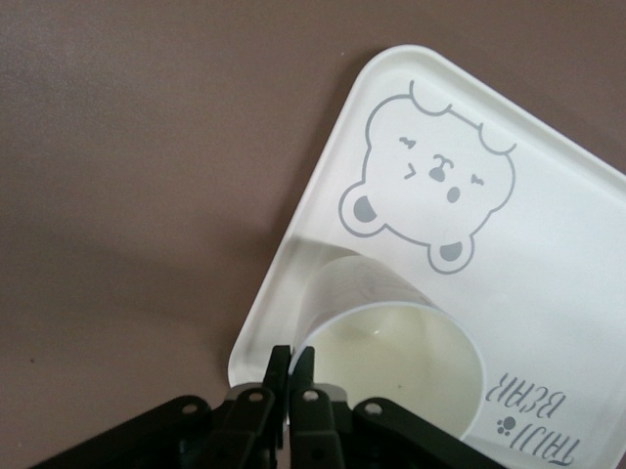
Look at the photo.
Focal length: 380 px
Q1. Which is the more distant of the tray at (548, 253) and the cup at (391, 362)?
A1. the tray

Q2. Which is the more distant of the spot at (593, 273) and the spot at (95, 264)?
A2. the spot at (593, 273)

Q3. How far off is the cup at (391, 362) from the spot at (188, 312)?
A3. 11.3 cm

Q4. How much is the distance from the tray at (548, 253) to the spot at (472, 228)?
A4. 6.1 cm

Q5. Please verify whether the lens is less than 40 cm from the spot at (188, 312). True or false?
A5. true

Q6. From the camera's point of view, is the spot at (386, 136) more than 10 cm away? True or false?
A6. true

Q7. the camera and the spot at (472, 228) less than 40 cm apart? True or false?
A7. true

